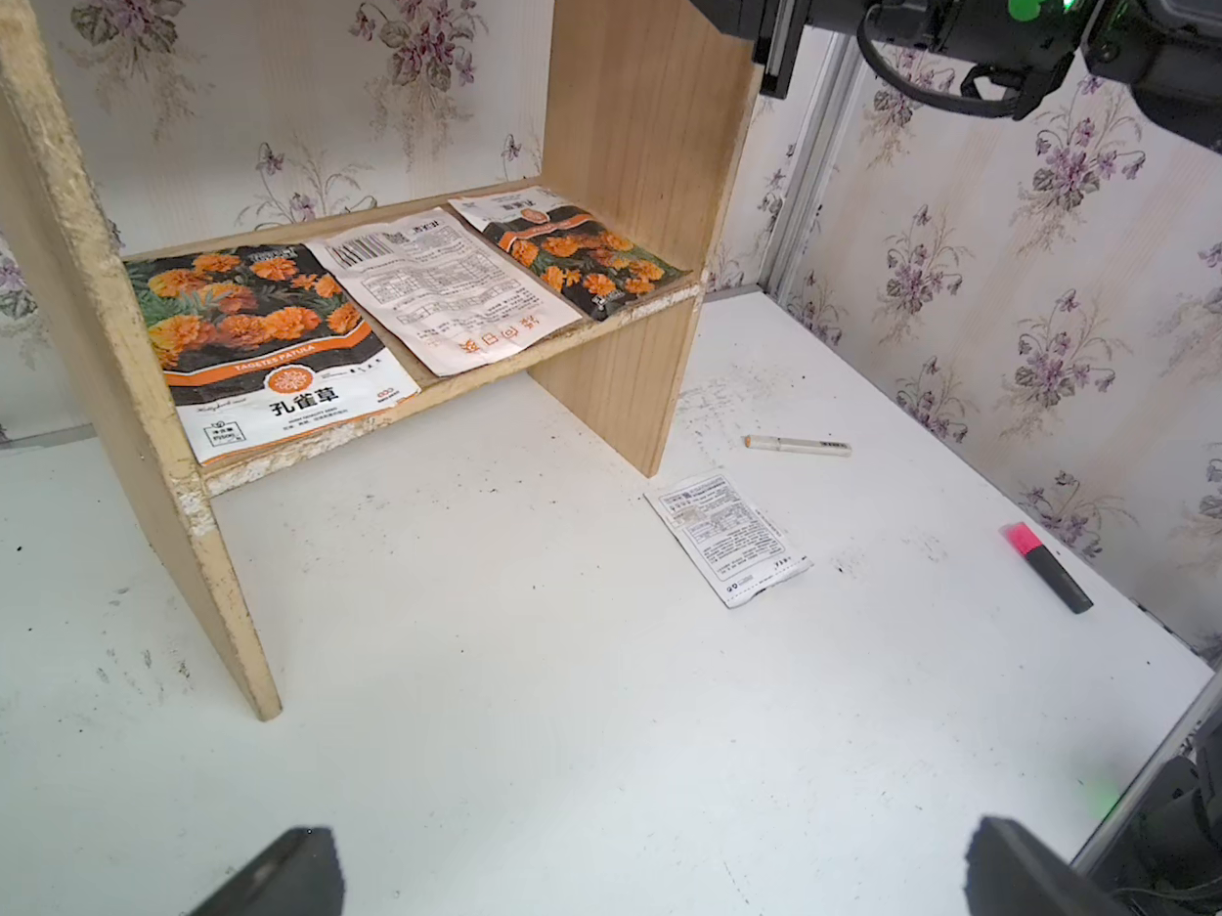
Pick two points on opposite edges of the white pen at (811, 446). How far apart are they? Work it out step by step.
Real size ≈ 13.1 cm
Edges: (744, 440), (851, 450)
Size in the image = √((851 − 744)² + (450 − 440)²) = 107 px
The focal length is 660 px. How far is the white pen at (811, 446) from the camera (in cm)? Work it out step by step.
Depth = focal length × real size ÷ size in the image = 660 × 13.1 ÷ 107 = 80.8 cm
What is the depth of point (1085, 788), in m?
0.546
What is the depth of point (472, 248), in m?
0.486
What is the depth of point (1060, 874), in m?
0.081
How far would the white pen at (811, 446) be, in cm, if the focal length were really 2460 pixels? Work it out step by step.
Depth = focal length × real size ÷ size in the image = 2460 × 13.1 ÷ 107 = 301.2 cm
